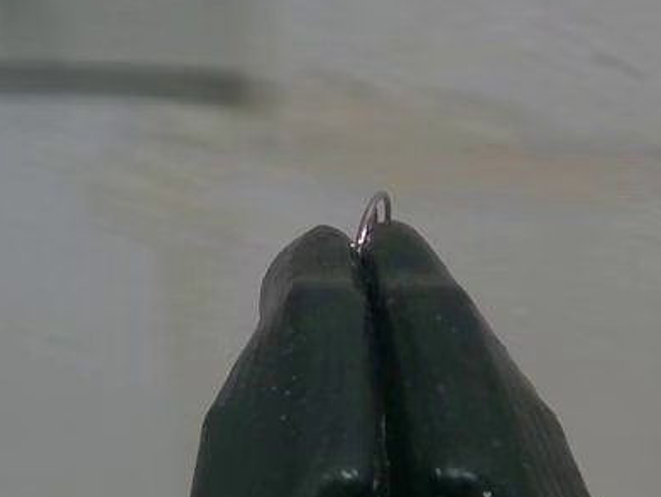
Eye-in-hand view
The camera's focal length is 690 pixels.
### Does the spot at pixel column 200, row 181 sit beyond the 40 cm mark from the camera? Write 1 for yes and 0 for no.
0

